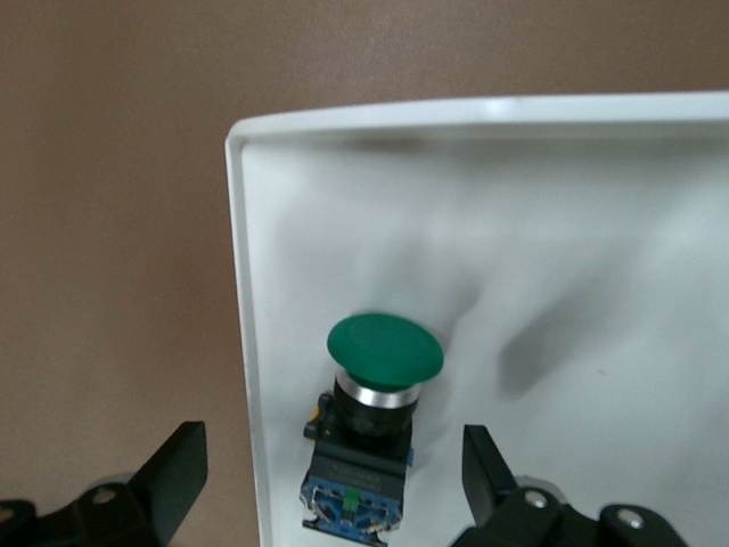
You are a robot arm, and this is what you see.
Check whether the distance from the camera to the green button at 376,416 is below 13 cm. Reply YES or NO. NO
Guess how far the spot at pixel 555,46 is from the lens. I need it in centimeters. Depth: 20.1 cm.
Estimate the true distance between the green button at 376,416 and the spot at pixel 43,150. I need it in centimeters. Close to 23.5 cm.
